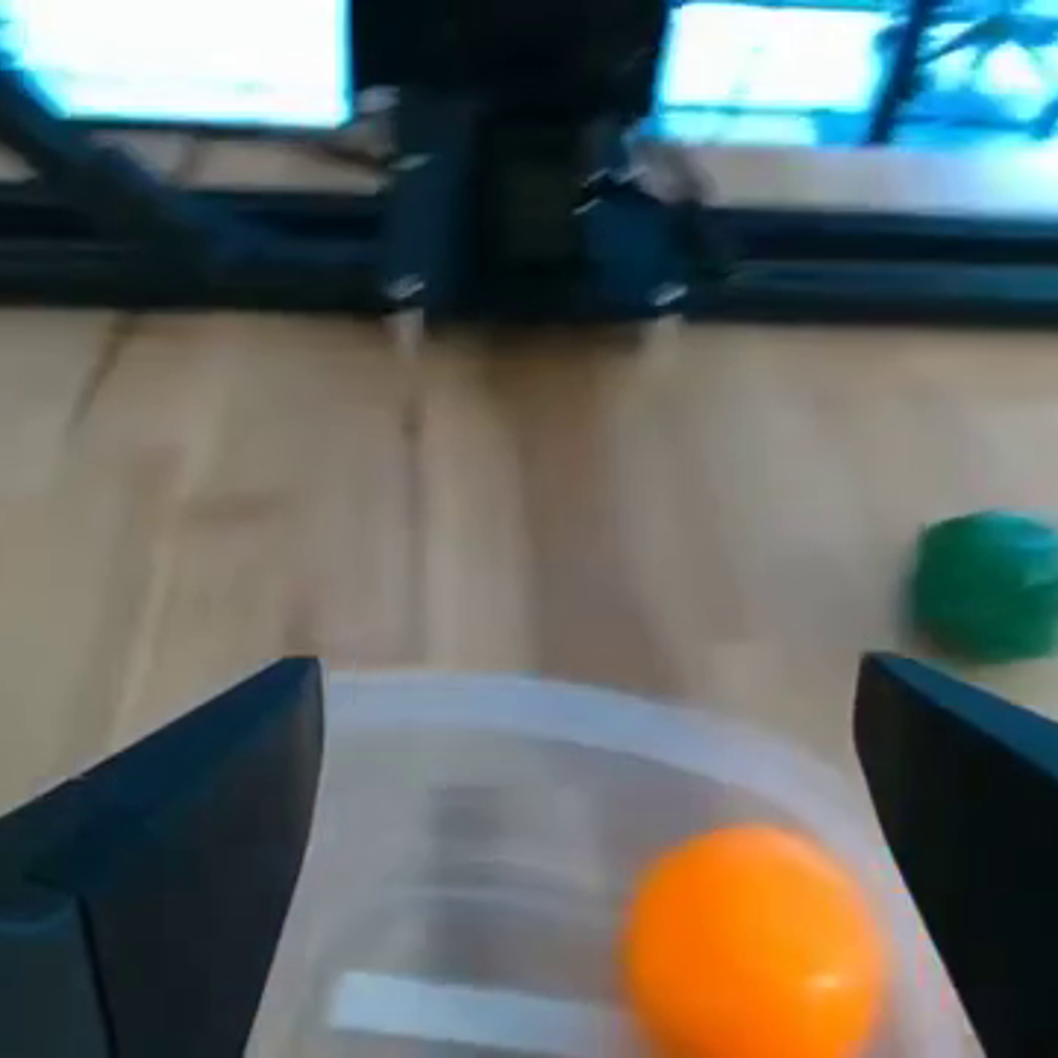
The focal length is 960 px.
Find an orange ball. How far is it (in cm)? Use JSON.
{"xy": [750, 936], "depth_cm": 19.6}
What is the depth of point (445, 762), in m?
0.27
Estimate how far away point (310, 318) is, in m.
0.42
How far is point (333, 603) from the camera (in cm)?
30.6
